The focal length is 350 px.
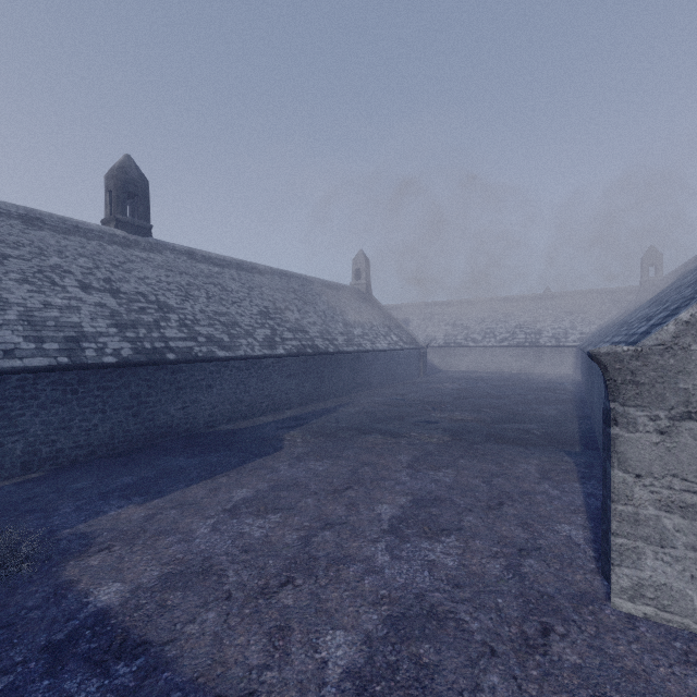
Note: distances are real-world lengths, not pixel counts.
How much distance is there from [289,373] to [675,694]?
16056 millimetres

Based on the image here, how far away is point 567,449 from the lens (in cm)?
1092

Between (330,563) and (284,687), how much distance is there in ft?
6.47

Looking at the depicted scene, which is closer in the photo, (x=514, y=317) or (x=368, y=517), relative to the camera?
(x=368, y=517)

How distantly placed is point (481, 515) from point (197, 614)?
5.14 m

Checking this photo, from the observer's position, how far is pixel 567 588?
480 cm

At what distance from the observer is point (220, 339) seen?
599 inches

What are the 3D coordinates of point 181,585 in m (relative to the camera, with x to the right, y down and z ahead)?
(-2.38, 3.37, 4.96)

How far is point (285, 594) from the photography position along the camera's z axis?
15.6 feet

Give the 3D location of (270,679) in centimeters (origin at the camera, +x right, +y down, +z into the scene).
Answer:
(-80, 338, 356)

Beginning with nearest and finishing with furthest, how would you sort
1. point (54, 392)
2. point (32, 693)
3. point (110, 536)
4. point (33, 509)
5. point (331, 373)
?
1. point (32, 693)
2. point (110, 536)
3. point (33, 509)
4. point (54, 392)
5. point (331, 373)

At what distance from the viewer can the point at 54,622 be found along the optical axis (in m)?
4.32

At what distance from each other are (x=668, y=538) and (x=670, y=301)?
770 centimetres

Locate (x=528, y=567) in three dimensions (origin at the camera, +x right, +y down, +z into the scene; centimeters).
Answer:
(272, 331, 525)

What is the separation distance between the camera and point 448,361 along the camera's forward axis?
137 feet

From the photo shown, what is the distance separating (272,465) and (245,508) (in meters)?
2.51

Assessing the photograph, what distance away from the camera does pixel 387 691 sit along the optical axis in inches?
135

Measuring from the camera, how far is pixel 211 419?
1412cm

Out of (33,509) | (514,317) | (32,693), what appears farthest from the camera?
(514,317)

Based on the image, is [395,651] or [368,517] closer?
[395,651]

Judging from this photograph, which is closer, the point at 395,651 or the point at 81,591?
the point at 395,651

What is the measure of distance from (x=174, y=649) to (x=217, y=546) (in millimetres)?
2017

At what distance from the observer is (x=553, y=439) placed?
39.4 ft
